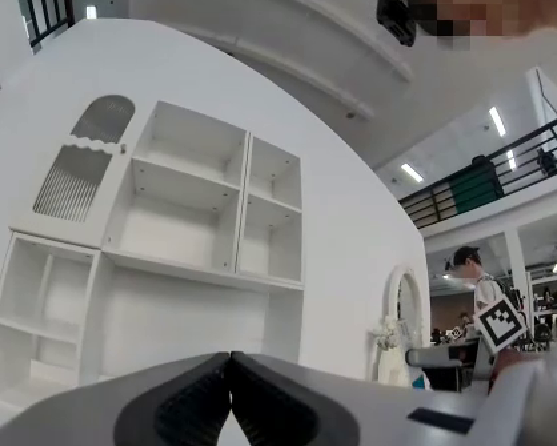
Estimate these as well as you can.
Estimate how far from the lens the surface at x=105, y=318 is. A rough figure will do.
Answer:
The depth is 51 centimeters.
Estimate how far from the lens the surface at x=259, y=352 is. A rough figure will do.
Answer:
The depth is 79 centimeters.
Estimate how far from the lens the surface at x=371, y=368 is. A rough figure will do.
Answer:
The depth is 114 centimeters.
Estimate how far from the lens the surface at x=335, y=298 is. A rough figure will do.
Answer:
The depth is 112 centimeters.
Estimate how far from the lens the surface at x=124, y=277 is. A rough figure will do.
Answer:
The depth is 61 centimeters.
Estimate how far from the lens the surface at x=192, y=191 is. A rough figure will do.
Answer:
The depth is 72 centimeters.
